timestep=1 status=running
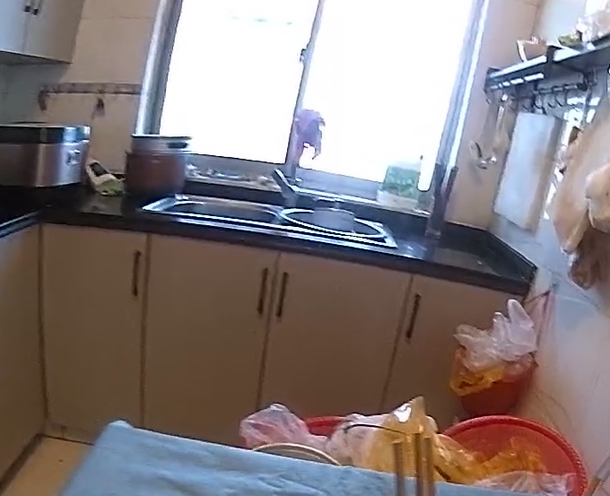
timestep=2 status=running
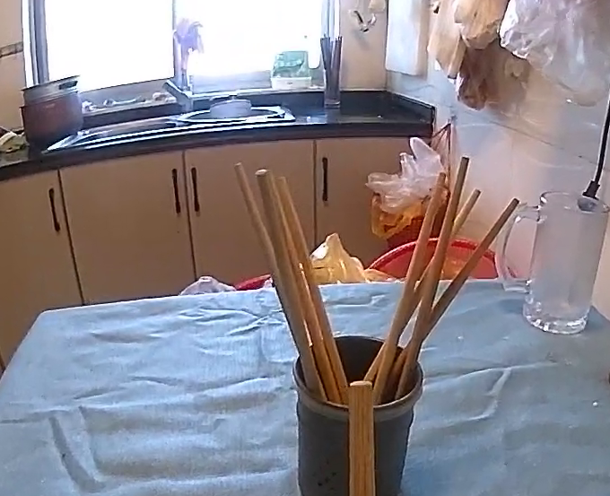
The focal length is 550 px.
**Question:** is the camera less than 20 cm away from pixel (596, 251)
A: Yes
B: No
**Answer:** B

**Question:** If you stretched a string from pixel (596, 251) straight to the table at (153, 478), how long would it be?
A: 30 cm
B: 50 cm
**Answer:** B

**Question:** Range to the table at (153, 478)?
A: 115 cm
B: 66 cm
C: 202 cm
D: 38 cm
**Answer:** D

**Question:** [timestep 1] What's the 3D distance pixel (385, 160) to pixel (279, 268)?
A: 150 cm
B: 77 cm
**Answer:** B

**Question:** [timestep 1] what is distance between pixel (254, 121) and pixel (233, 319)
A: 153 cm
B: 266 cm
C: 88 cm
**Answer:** C

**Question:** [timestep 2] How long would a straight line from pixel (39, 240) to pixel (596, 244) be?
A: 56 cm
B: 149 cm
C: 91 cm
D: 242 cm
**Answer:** B

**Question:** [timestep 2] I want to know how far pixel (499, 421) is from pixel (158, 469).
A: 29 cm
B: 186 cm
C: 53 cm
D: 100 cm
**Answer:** A

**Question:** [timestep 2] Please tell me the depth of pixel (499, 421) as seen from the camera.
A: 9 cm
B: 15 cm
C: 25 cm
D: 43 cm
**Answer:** D

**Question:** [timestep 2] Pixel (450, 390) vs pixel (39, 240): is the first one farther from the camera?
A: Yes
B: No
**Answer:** B

